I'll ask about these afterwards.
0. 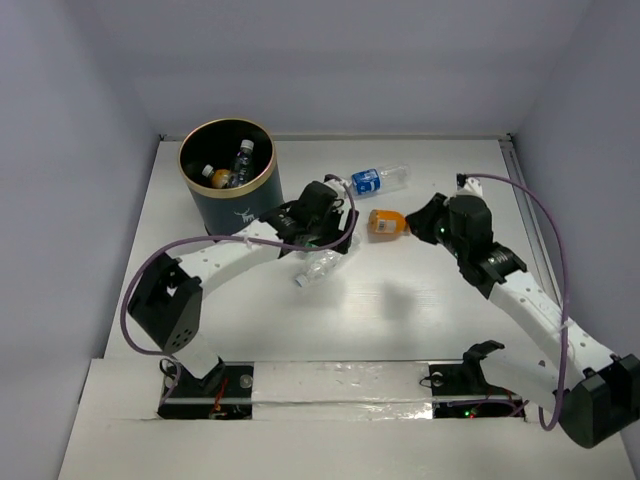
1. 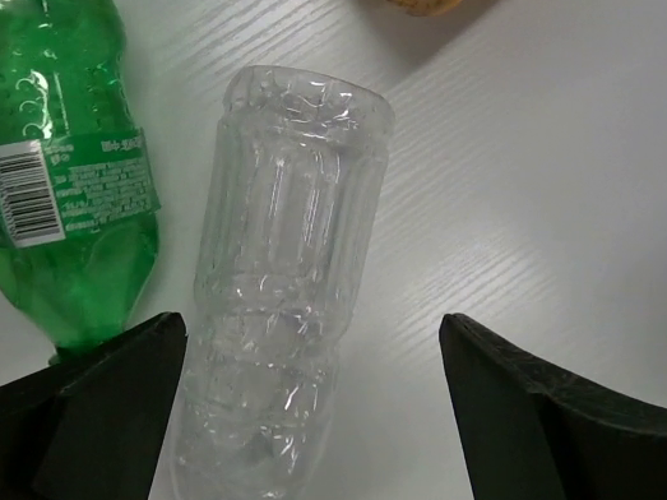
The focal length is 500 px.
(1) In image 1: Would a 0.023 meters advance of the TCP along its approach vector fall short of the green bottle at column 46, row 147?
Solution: yes
